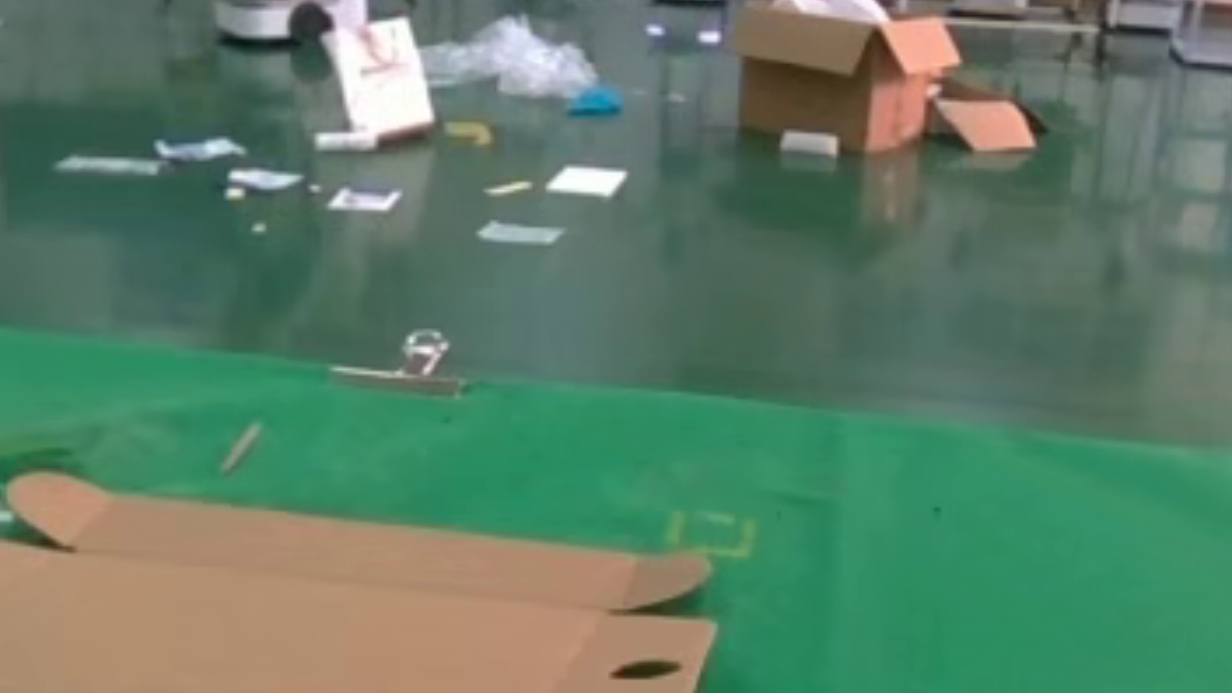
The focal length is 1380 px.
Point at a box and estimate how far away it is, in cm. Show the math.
Position in the image: (848, 82)
Edge pixels: (743, 73), (925, 88)
Span in the image = sqrt((925 - 743)^2 + (88 - 73)^2) = 183 px
Actual span ≈ 54.2 cm
Depth = focal length * actual span / span in the image = 1380 * 54.2 / 183 = 408.7 cm
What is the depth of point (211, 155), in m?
3.689
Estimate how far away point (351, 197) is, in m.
3.446
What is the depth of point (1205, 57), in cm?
523.4
